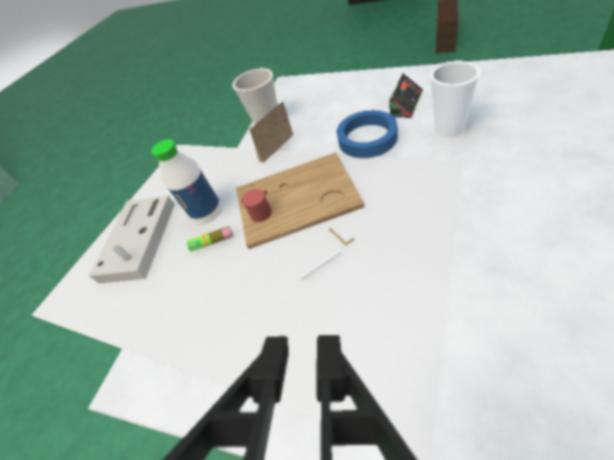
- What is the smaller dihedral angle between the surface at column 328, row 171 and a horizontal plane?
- 0 deg
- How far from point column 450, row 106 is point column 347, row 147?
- 16.4 cm
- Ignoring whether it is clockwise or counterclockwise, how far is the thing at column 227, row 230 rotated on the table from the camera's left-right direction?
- 15 deg
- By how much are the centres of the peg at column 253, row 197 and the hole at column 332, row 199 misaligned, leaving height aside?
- 10.9 cm
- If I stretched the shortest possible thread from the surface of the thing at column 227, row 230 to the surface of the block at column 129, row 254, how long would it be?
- 5.7 cm
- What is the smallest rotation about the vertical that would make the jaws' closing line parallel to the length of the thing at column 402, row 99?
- 66 deg
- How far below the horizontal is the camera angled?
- 50 deg
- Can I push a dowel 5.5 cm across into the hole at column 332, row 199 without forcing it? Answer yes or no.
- no
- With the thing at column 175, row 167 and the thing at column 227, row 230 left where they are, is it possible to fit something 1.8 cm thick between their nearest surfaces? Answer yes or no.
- yes
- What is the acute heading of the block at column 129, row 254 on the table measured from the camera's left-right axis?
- 88 deg
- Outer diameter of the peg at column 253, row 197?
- 3.3 cm
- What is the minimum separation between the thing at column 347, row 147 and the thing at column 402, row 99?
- 1.9 cm
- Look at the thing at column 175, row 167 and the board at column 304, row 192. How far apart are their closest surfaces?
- 2.9 cm
